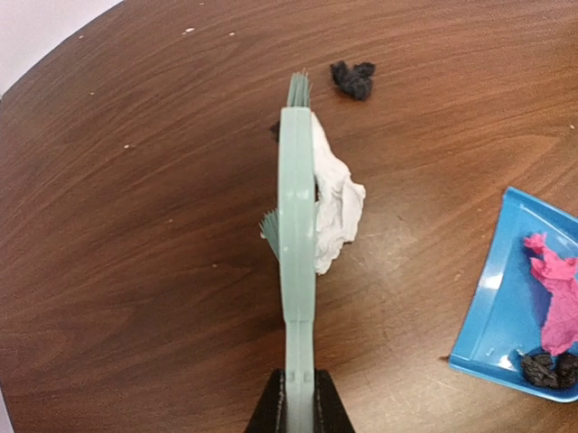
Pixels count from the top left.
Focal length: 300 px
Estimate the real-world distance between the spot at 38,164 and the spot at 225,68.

23.9 cm

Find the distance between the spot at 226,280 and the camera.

19.4 cm

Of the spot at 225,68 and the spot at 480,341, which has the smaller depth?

the spot at 480,341

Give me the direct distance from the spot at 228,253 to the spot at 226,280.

1.7 cm

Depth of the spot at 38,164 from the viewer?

25.2 cm

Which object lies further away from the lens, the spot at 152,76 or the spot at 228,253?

the spot at 152,76

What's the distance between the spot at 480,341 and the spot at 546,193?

12.3 cm

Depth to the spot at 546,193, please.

17.6 cm

